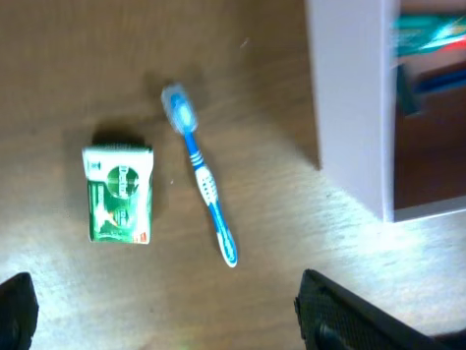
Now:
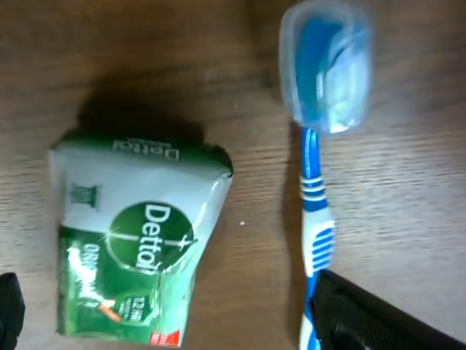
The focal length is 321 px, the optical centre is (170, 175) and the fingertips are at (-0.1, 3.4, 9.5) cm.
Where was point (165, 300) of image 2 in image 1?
[134, 212]
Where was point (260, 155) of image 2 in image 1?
[170, 148]
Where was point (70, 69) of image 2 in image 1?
[87, 121]
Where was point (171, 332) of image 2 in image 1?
[141, 233]
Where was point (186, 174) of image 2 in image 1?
[133, 154]
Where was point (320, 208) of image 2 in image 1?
[200, 167]
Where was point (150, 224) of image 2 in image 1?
[121, 175]
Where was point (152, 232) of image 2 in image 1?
[123, 179]
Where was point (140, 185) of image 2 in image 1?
[116, 159]
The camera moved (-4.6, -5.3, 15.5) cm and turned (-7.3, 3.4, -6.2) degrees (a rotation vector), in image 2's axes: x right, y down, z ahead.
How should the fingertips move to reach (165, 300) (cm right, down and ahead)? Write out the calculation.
Same point in image 1: (134, 212)
Lens distortion: small
Corrected for the turn = (134, 212) rotated by (7.3, -3.4, 6.2) degrees = (113, 166)
Parallax in y = 166 - 300 = -134 px
Pixels from centre = 166 - 175 = -9 px
Depth = (focal length * move down - pixels from centre * move ahead) / parallax = (321 * (-5.3) - (-9) * 15.5) / (-134) = (-1701.3 - (-139.5)) / (-134) = -1561.8 / (-134) = 11.7 cm
Right of the camera = (x - centre x) * depth / focal length = (165 - 170) * 11.7 / 321 = -0.2 cm
Down from the camera = (y - centre y) * depth / focal length = (300 - 175) * 11.7 / 321 = 4.6 cm
Offset = (right, down, depth) - fingertips = (-0.2, 4.6, 11.7) - (-0.1, 3.4, 9.5) = (-0.1, 1.2, 2.2) cm
Would closing now pinch that exact spot? no
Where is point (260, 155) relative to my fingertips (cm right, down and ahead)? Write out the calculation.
Same point in image 1: (170, 148)
Lens distortion: small
Corrected for the turn = (170, 148) rotated by (7.3, -3.4, 6.2) degrees = (156, 105)
Parallax in x = 156 - 260 = -104 px
Pixels from centre = 156 - 170 = -14 px
Depth = (focal length * move right - pixels from centre * move ahead) / parallax = (321 * (-4.6) - (-14) * 15.5) / (-104) = (-1476.6 - (-217)) / (-104) = -1259.6 / (-104) = 12.1 cm
Right of the camera = (x - centre x) * depth / focal length = (260 - 170) * 12.1 / 321 = 3.4 cm
Down from the camera = (y - centre y) * depth / focal length = (155 - 175) * 12.1 / 321 = -0.8 cm
Offset = (right, down, depth) - fingertips = (3.4, -0.8, 12.1) - (-0.1, 3.4, 9.5) = (3.5, -4.2, 2.6) cm
Would closing now pinch that exact spot? no
